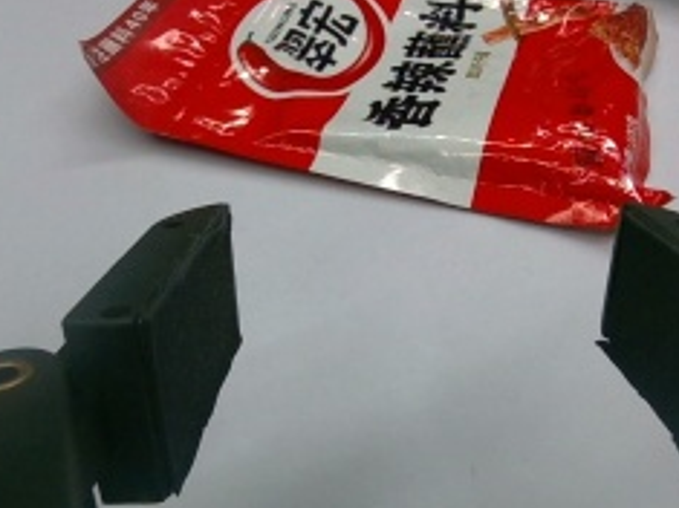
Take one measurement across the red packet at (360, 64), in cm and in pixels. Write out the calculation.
True size: about 21.3 cm
Opposite edges: (122, 13), (647, 127)
Size in the image = sqrt((647 - 122)^2 + (127 - 13)^2) = 537 px
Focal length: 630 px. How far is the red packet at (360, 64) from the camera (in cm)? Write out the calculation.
Depth = focal length * true size / size in the image = 630 * 21.3 / 537 = 25.0 cm
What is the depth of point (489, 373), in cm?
17.8
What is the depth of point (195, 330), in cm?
8.9
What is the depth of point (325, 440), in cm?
16.4
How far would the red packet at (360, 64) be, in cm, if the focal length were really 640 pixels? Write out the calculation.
Depth = focal length * true size / size in the image = 640 * 21.3 / 537 = 25.4 cm
